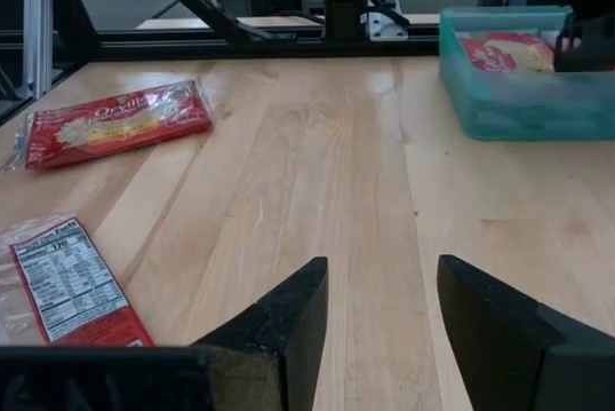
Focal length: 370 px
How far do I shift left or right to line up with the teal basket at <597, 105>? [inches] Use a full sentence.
Taken left-right from the claw, the teal basket at <597, 105> is located 7.8 inches right.

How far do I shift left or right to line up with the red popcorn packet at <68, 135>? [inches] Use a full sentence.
Taken left-right from the claw, the red popcorn packet at <68, 135> is located 10.7 inches left.

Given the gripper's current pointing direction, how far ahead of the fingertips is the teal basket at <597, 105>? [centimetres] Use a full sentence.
Looking down the gripper's axis, the fingertips are behind the teal basket at <597, 105> by 22.0 centimetres.

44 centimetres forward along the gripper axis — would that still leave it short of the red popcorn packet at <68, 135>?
no

